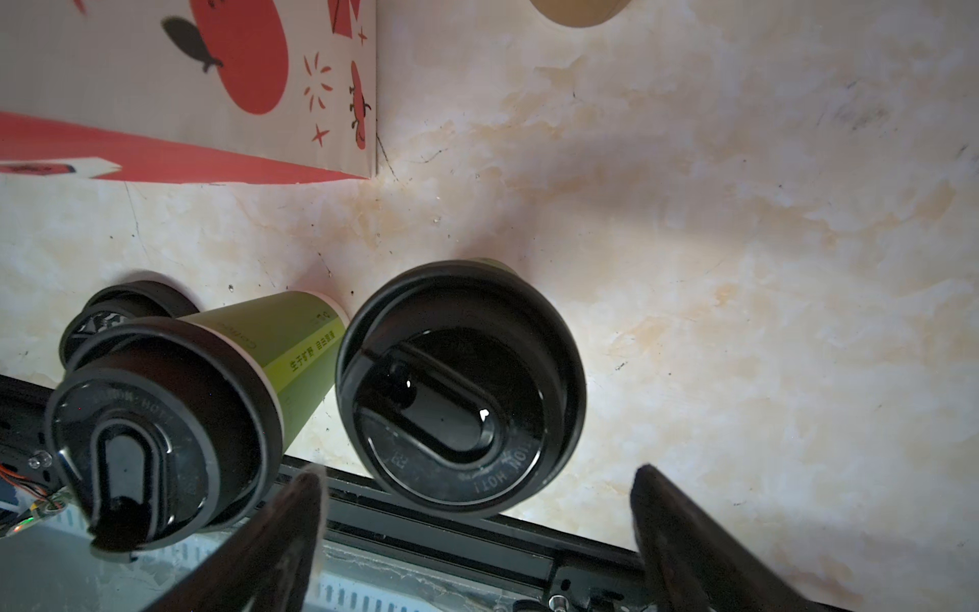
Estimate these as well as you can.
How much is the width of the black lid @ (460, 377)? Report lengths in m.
0.078 m.
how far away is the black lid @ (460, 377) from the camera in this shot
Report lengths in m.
0.105 m.
